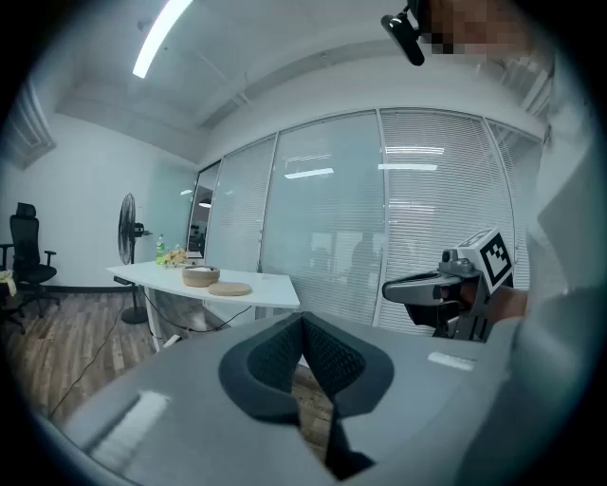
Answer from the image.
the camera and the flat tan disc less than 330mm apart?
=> No
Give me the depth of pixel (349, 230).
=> About 1028mm.
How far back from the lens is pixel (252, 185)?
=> Its depth is about 1542mm.
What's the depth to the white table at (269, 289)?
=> Estimated at 794mm.
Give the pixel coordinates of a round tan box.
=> (201, 276)
